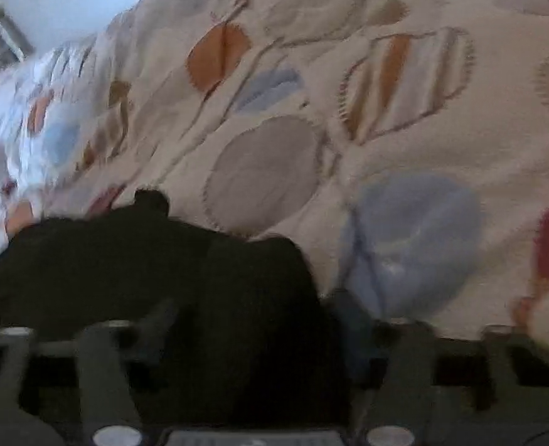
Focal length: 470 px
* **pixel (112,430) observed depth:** 0.06 metres
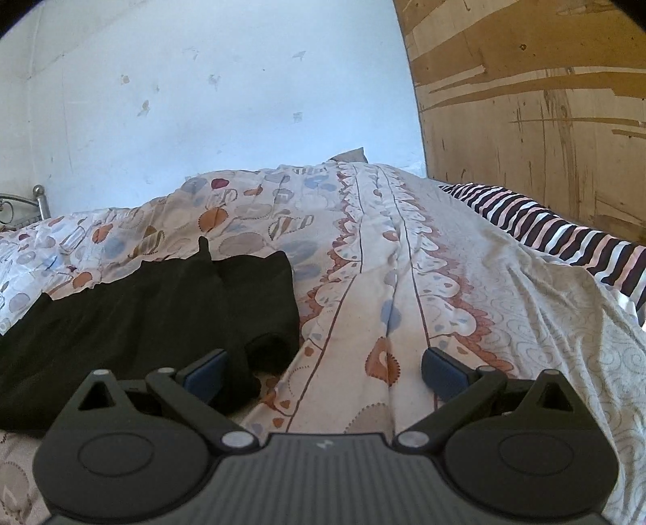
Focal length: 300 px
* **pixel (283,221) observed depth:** 0.48 metres
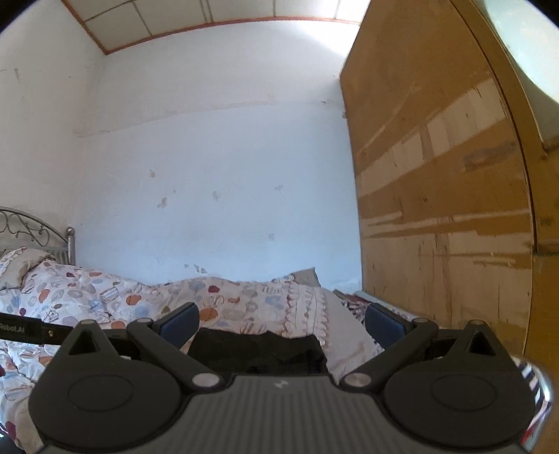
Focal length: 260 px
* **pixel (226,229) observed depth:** 1.73 metres
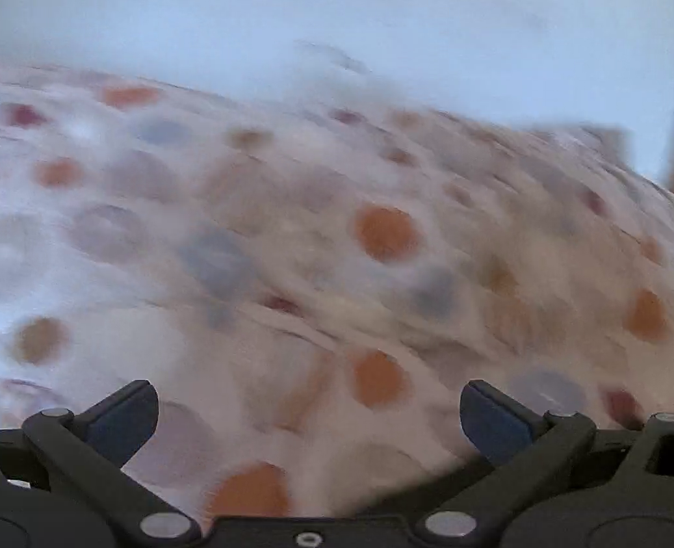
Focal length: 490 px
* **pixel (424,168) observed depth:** 0.51 metres
